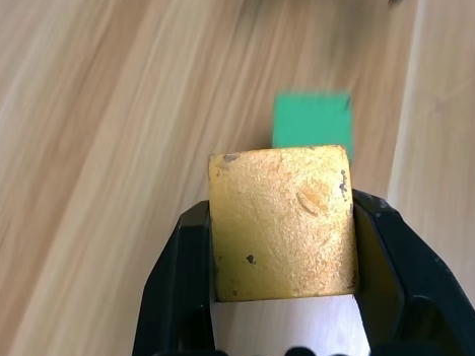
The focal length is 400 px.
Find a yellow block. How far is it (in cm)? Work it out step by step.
Location: (280, 202)
Edges: (277, 149), (287, 297)
Size in the image = sqrt((287 - 277)^2 + (297 - 149)^2) = 148 px
True size ≈ 4.1 cm
Distance = focal length * true size / size in the image = 400 * 4.1 / 148 = 11.1 cm
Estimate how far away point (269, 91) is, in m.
0.300
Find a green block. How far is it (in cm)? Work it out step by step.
Location: (310, 120)
Edges: (273, 128), (352, 128)
Size in the image = 352 - 273 = 79 px
True size ≈ 4.2 cm
Distance = focal length * true size / size in the image = 400 * 4.2 / 79 = 21.3 cm
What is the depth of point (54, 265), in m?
0.274
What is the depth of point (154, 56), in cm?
31.9
